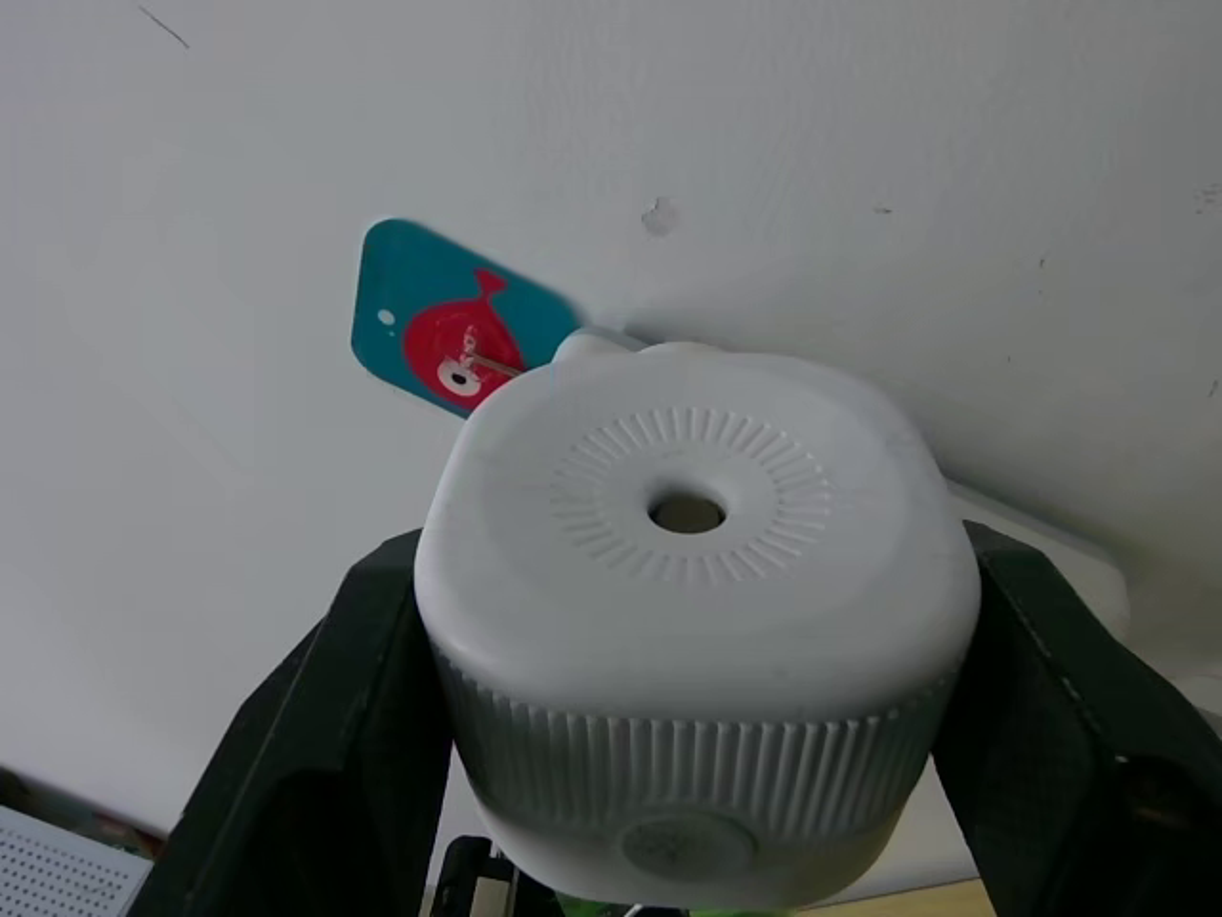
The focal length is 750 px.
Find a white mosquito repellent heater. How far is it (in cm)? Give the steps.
Location: (697, 587)
Edge pixels: (418, 599), (963, 656)
Span in the image = √((963 − 418)² + (656 − 599)²) = 548 px
Real span ≈ 4.9 cm
Depth = focal length × real span ÷ span in the image = 750 × 4.9 ÷ 548 = 6.7 cm
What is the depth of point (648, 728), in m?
0.064
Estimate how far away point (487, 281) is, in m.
0.235
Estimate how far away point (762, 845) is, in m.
0.073
